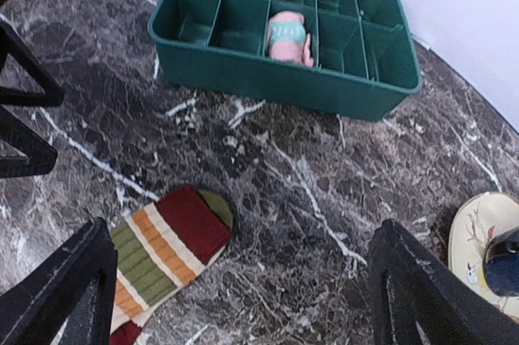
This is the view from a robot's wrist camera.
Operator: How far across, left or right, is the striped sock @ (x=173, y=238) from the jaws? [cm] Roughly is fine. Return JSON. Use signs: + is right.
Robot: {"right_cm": -6}
